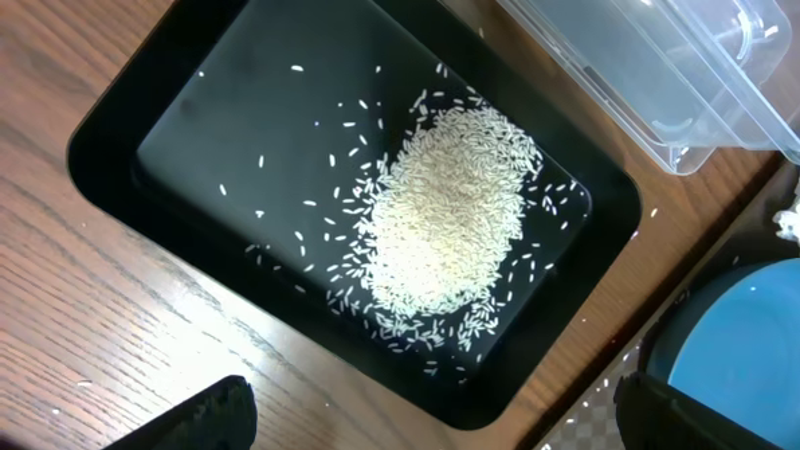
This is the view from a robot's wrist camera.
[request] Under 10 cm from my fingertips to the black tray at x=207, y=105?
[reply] No
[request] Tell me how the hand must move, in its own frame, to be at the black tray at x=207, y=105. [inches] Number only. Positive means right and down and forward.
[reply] (-5.0, -1.4, 7.2)
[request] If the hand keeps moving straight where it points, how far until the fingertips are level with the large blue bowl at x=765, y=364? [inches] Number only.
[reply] 7.9
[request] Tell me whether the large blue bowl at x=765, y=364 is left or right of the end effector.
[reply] right
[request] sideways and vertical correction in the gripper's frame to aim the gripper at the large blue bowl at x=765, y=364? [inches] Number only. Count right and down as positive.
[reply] (10.6, 6.7)
